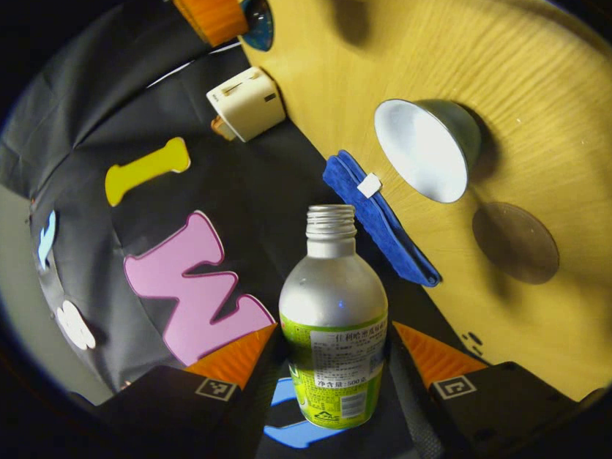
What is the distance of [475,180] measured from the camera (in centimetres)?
16.6

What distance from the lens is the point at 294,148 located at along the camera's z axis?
24.85 inches

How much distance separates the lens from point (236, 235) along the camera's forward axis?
56.2 centimetres

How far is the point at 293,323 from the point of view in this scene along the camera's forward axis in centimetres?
11.1

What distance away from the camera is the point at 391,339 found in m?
0.114

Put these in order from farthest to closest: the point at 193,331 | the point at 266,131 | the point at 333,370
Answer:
1. the point at 266,131
2. the point at 193,331
3. the point at 333,370

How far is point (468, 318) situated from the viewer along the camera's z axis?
1.149 feet

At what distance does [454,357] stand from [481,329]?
1.230ft

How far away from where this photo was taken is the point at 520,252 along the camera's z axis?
0.501 feet

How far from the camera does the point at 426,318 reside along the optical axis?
1.579 ft

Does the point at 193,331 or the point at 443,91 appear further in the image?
the point at 193,331

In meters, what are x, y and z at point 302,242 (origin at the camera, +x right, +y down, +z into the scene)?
(-0.008, 0.036, 0.555)

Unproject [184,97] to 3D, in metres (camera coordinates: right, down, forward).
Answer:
(-0.545, -0.626, 0.757)

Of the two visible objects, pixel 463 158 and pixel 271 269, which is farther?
pixel 271 269

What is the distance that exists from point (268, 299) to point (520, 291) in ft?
1.556

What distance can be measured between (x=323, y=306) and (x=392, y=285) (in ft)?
1.534

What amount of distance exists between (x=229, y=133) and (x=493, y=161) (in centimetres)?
72.9

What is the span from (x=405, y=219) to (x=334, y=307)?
0.330 m

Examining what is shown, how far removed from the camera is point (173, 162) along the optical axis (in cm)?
66.7

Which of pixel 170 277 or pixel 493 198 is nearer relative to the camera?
pixel 493 198

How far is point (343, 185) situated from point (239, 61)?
0.800 metres

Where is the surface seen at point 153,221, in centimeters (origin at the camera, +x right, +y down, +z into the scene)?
(-44.4, -2.2, 57.4)

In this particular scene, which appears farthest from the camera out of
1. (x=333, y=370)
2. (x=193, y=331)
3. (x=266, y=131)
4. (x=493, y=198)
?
(x=266, y=131)
